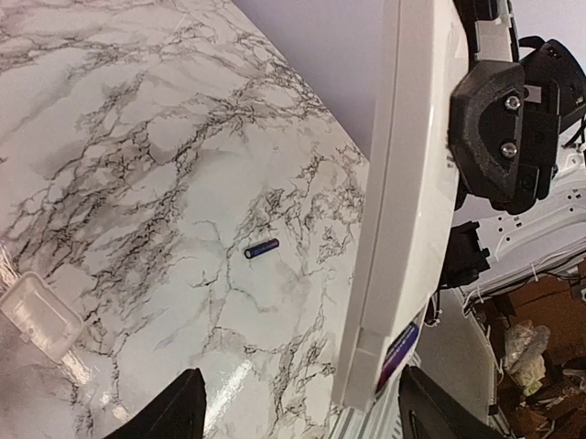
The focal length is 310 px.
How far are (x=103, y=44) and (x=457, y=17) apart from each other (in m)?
0.373

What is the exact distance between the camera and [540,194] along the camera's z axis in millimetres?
126

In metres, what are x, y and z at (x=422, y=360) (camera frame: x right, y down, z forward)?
(0.200, 0.218, 0.440)

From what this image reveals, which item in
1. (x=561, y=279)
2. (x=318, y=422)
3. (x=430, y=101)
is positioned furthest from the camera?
(x=561, y=279)

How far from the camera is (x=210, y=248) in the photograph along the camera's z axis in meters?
0.273

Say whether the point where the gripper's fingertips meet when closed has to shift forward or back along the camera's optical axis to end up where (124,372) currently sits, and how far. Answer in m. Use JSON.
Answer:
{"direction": "forward", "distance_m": 0.082}

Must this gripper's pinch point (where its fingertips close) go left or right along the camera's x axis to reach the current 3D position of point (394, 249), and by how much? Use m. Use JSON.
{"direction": "right", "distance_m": 0.022}

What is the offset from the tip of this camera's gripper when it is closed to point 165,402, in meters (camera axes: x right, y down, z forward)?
(-0.037, -0.005, -0.024)

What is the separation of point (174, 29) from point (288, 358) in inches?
18.30

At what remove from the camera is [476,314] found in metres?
0.711

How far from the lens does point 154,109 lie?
292mm

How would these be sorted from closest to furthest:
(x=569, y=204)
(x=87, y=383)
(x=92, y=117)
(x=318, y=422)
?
(x=87, y=383)
(x=92, y=117)
(x=318, y=422)
(x=569, y=204)

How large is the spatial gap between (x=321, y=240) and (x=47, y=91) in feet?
1.170

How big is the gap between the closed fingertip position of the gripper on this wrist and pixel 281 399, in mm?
190

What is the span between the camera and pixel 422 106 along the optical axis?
0.064 metres

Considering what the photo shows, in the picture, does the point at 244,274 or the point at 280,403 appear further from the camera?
the point at 244,274

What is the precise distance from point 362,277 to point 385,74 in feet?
0.168

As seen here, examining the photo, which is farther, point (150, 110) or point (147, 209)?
point (150, 110)

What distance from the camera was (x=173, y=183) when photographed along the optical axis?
0.899ft

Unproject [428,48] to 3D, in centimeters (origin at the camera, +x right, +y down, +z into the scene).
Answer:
(3.1, -4.2, 6.1)

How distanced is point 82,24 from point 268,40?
0.399m

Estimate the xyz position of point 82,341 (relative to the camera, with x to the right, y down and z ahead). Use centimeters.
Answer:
(-14.6, 7.8, 16.4)

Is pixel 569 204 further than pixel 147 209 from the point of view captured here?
Yes

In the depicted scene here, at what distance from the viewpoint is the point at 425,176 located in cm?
6.7

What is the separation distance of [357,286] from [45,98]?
0.309 meters

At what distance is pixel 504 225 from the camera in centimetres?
38.0

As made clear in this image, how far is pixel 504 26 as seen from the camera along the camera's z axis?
0.114 meters
